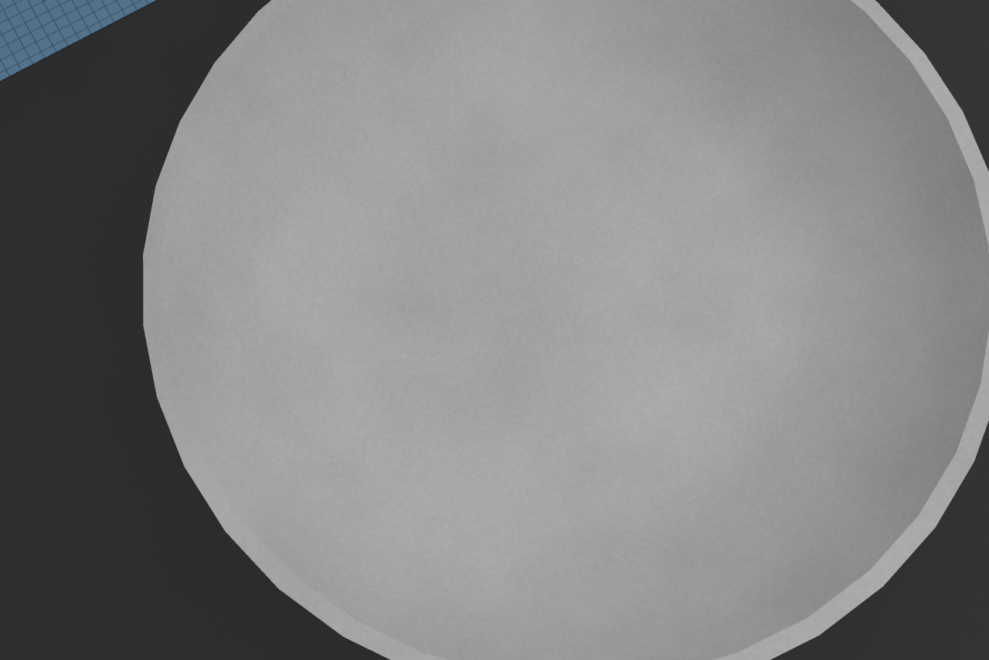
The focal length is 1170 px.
The camera sees the bowl at column 573, row 318 at a depth of 8.5 inches.
The depth of the spot at column 620, row 325 is 8.5 inches.
The depth of the spot at column 832, row 137 is 8.5 inches.
The camera sees the spot at column 803, row 609 at a depth of 7.1 inches.
